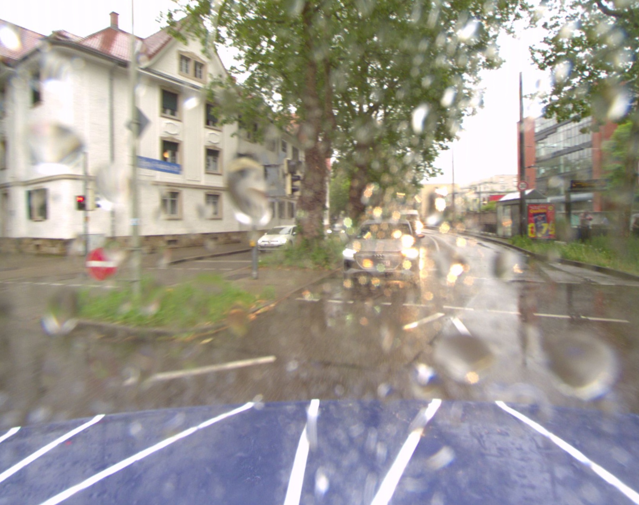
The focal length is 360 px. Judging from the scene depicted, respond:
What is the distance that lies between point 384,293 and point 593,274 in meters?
7.40

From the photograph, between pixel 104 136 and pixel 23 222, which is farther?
pixel 23 222

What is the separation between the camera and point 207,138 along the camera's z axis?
22.5 metres

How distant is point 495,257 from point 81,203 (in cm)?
1745

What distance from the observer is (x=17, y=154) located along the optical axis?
18.7 meters

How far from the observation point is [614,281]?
1008cm

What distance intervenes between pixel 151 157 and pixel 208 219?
5.19 metres

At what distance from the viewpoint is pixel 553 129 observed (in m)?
50.5

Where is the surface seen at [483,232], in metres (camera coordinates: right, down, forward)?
(14.69, -1.84, 32.36)

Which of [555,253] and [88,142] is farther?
[88,142]

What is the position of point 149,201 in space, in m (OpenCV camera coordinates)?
(-9.40, -2.85, 19.64)

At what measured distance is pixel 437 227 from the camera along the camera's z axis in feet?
170

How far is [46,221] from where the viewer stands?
696 inches

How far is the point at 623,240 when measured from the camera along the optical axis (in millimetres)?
11898

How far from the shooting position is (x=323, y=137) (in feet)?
40.1

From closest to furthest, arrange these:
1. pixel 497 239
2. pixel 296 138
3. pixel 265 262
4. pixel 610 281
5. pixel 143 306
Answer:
1. pixel 143 306
2. pixel 610 281
3. pixel 265 262
4. pixel 497 239
5. pixel 296 138

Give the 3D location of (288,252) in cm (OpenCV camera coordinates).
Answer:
(-109, -2, 1286)

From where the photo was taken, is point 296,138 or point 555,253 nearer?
point 555,253

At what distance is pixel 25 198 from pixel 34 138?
130 inches

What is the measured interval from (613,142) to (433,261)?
3670cm

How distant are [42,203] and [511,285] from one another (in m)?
21.3

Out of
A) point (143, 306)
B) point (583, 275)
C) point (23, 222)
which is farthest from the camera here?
point (23, 222)

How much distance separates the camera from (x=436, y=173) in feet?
113
